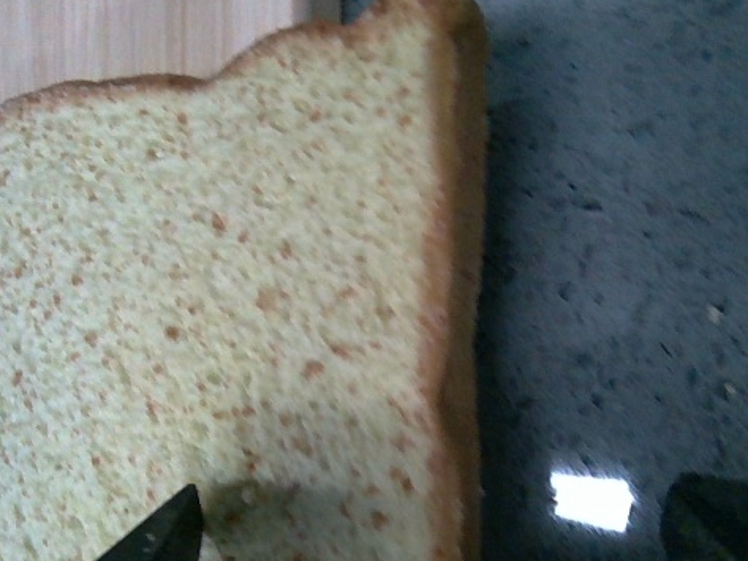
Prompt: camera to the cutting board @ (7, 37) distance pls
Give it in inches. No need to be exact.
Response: 6 inches

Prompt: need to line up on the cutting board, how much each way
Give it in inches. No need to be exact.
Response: left 4 inches, then up 2 inches

